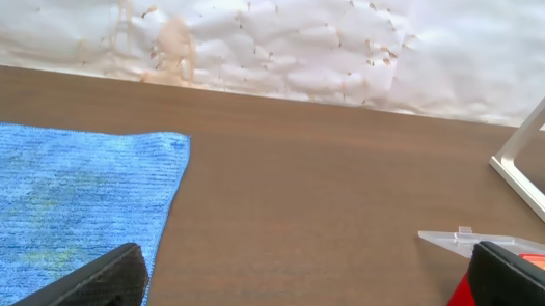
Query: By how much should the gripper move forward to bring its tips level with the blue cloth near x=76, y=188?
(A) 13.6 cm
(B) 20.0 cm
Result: (B)
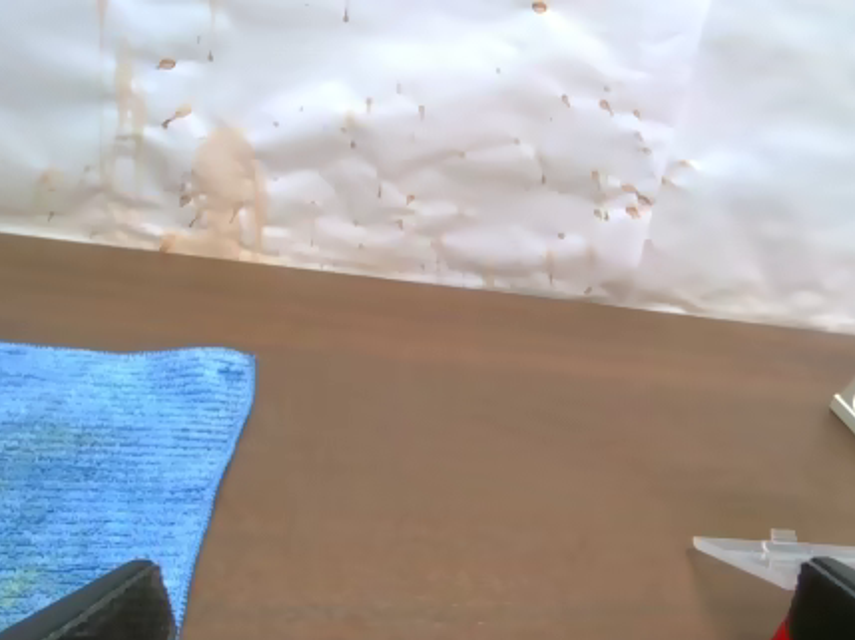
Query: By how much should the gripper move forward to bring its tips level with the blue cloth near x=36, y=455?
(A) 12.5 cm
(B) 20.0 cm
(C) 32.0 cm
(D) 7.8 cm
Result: (B)
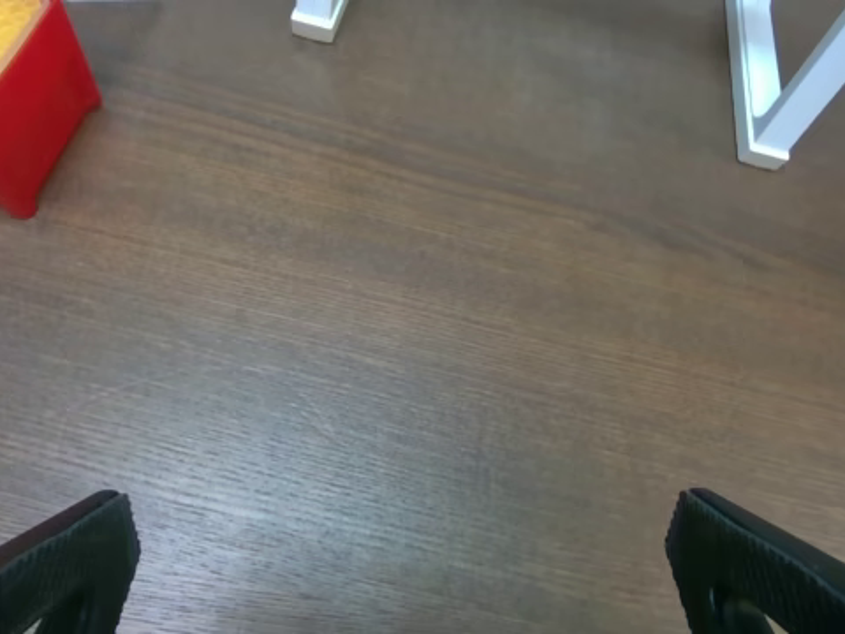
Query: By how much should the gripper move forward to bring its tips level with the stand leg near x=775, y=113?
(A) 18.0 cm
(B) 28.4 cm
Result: (B)
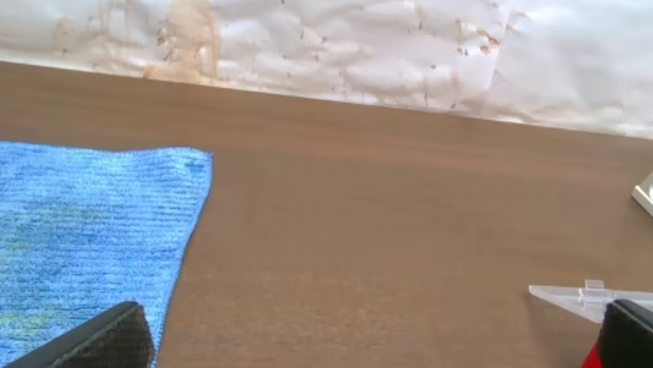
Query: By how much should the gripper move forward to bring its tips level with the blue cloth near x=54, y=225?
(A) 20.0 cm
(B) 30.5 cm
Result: (A)
